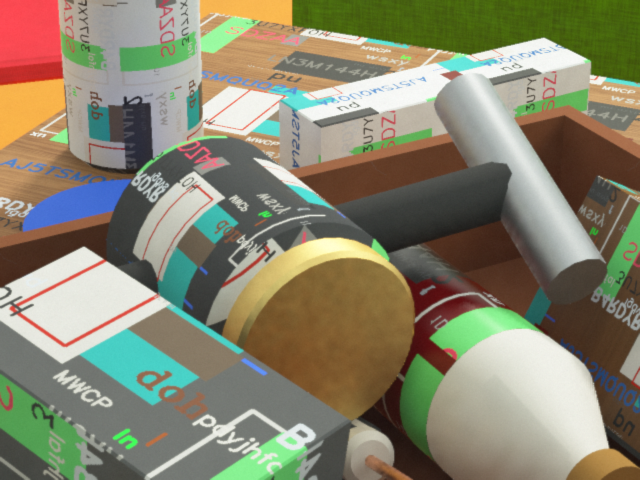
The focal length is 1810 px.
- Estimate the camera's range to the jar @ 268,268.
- It's roughly 25.8 inches from the lens.
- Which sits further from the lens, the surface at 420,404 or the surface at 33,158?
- That's the surface at 33,158.
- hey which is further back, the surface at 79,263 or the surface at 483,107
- Looks like the surface at 483,107.
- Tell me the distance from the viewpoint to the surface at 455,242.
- The depth is 34.2 inches.
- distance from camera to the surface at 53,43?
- It's roughly 83.0 inches from the lens.
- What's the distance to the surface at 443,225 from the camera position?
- It's 28.7 inches away.
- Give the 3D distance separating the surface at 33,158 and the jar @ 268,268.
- Around 15.1 inches, point to point.
